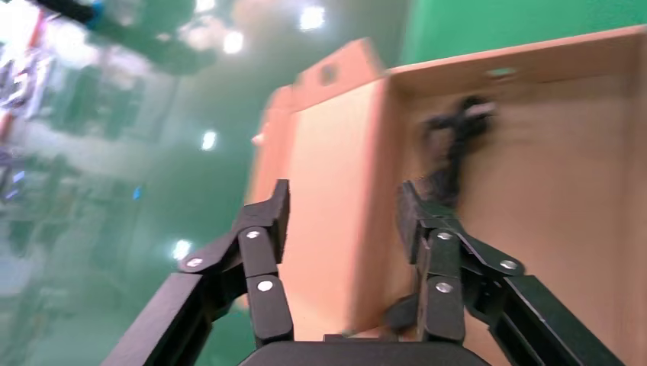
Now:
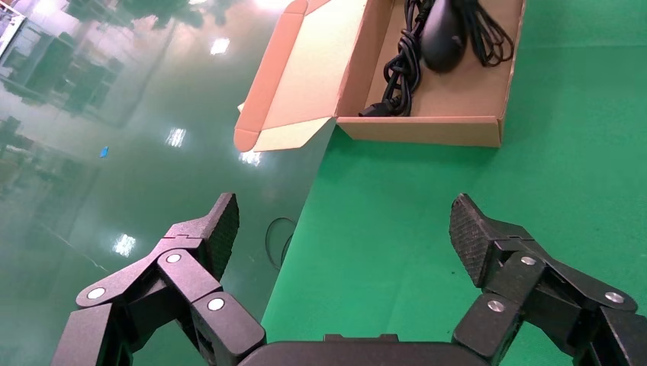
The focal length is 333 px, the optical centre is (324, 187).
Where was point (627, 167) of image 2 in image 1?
out of view
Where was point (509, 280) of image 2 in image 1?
on the gripper
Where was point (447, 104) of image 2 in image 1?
hidden
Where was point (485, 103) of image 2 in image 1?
[595, 324]
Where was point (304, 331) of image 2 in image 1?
out of view
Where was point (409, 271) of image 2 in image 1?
out of view
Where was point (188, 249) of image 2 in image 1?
on the gripper
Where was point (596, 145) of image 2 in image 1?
out of view
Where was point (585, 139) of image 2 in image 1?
out of view
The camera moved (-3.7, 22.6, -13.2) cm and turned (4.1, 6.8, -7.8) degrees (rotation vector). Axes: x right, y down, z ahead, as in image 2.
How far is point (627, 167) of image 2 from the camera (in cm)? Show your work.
Same point in image 1: out of view, so can't triangulate
Depth by eye ≈ 29.0 cm
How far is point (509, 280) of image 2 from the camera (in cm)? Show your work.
Same point in image 1: it moves with the camera, so can't triangulate
Depth by eye ≈ 9.4 cm
